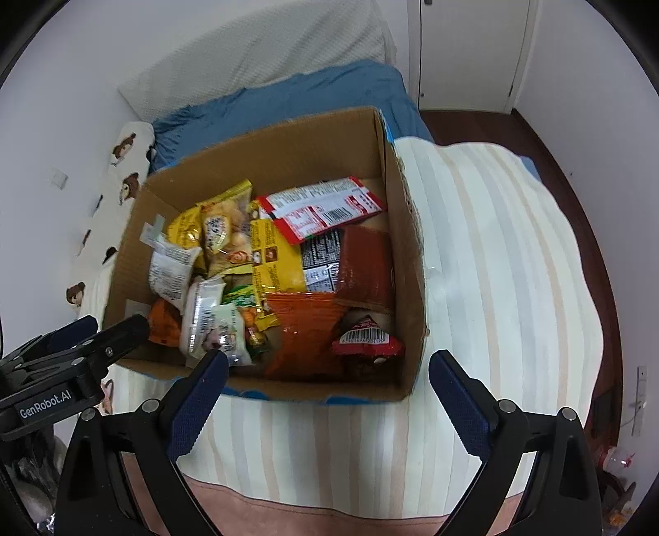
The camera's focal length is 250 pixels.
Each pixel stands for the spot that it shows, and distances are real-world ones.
how far away is point (185, 116) from point (153, 139)
Round it. Tell me briefly. Answer: 23 cm
Please tell me the depth of point (468, 436) as seen from the camera. Round it. Tell me briefly. Answer: The camera is 7 cm from point (468, 436).
Is point (153, 139) farther from the camera than point (125, 236)? Answer: yes
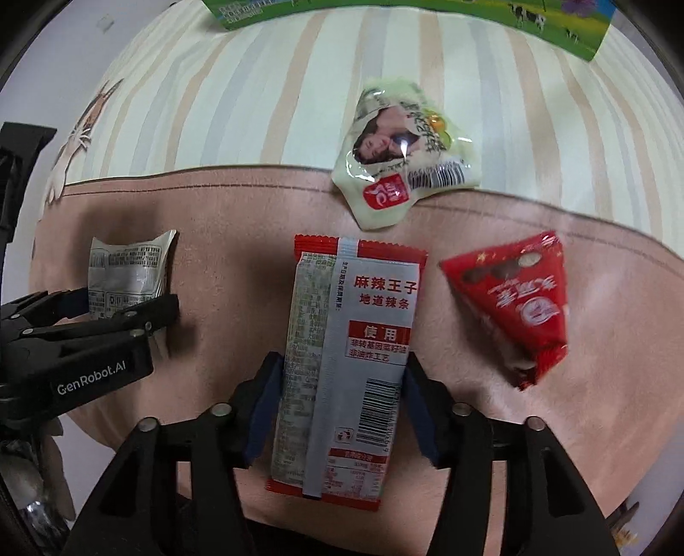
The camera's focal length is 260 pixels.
how far away is point (198, 393) from point (146, 252)
Round it. Tell me briefly. Answer: 9 cm
Please tell me the depth of point (301, 412) as seen from the camera. Round it. Tell me briefly. Answer: The camera is 11 cm from point (301, 412).
Is point (146, 252) farther from the camera than point (165, 428)? Answer: yes
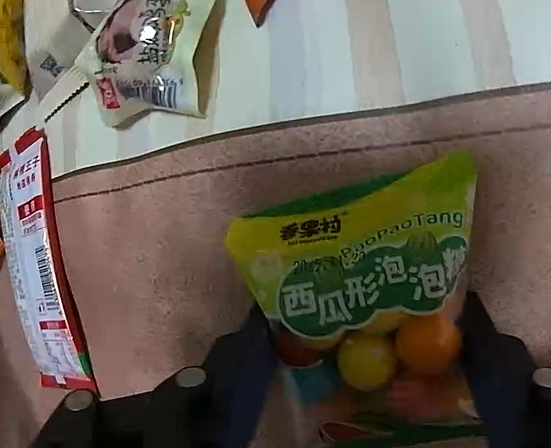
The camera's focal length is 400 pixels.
how far away is point (359, 305) from point (453, 63)
Round it. Tell me briefly. Answer: 7 cm
Please tell me the depth of point (359, 305) as seen from the camera. Round it. Tell me briefly. Answer: The camera is 9 cm from point (359, 305).
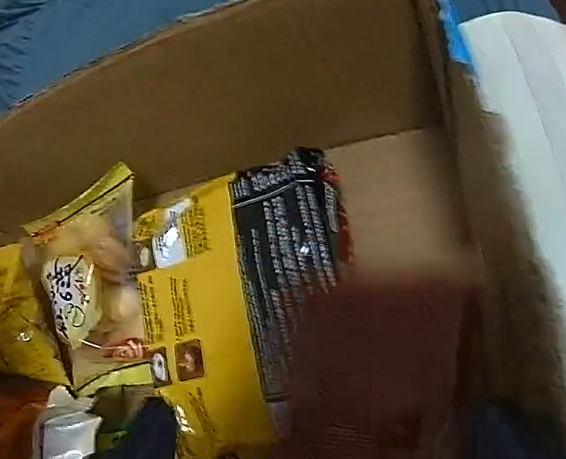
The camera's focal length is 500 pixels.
how far away is point (253, 106) from point (2, 408)
Round it. Tell me briefly. Answer: 25 cm
Please tell me the depth of point (2, 408) as seen from the camera. Round it. Tell me briefly. Answer: The camera is 28 cm from point (2, 408).
